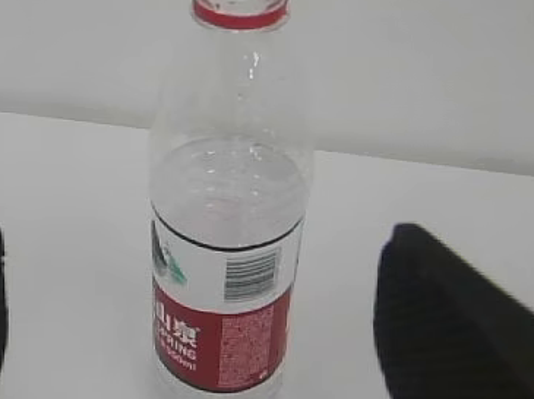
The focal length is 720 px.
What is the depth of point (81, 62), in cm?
52.2
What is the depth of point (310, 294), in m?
0.406
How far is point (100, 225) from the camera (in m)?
0.445
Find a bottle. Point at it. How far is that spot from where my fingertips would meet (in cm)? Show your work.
Where the fingertips would meet: pixel (187, 250), depth ≈ 12.1 cm
Bottle: pixel (228, 135), depth ≈ 24.9 cm
Forward = object depth - fingertip depth = 24.9 - 12.1 = 12.8 cm
Right of the fingertips ≈ 1.3 cm
Down from the fingertips ≈ -1.3 cm
Straight-line distance = √(forward² + right² + down²) = √(12.8² + 1.3² + (-1.3)²) = 12.9 cm
